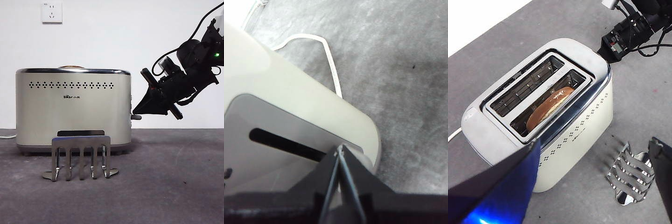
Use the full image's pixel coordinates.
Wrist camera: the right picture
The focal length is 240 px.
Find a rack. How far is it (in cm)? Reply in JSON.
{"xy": [629, 178], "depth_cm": 48.6}
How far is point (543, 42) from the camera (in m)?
0.711
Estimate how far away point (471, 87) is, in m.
0.645
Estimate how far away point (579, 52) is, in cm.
43.6
